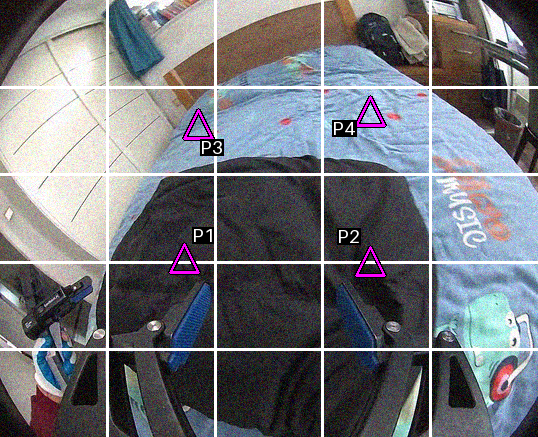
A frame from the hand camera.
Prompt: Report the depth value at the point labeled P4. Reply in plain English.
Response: The camera's distance to the point labeled P4 comes out to 18.9 inches.

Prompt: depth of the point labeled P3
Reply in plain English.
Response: The point labeled P3 has a depth from the camera of 43.2 inches.

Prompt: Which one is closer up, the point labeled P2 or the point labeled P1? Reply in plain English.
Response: For the point labeled P2 versus the point labeled P1, closer to the camera is the point labeled P2.

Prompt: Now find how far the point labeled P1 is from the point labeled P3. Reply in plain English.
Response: The 3D distance between the point labeled P3 and the point labeled P1 comes to 46.2 inches.

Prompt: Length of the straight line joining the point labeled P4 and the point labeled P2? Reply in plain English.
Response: As the crow flies, the point labeled P4 to the point labeled P2 is 21.0 inches.

